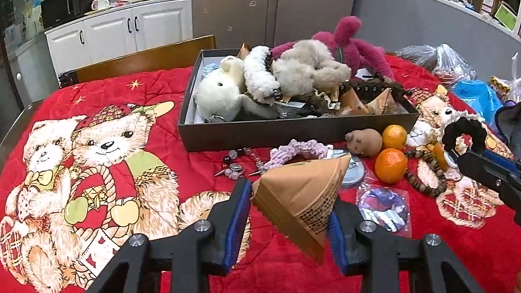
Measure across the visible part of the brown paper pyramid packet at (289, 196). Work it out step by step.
True span ≈ 3.4 cm
Endpoints: (252, 186), (332, 208)
Apparent span = √((332 − 252)² + (208 − 186)²) = 83 px
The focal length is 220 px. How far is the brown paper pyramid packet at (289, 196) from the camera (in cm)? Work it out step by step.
Distance = focal length × true span ÷ apparent span = 220 × 3.4 ÷ 83 = 9.0 cm
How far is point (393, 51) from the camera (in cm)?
101.2
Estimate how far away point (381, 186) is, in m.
0.223
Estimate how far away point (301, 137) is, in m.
0.256
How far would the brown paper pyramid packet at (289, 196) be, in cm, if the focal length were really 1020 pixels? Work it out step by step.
Distance = focal length × true span ÷ apparent span = 1020 × 3.4 ÷ 83 = 41.8 cm
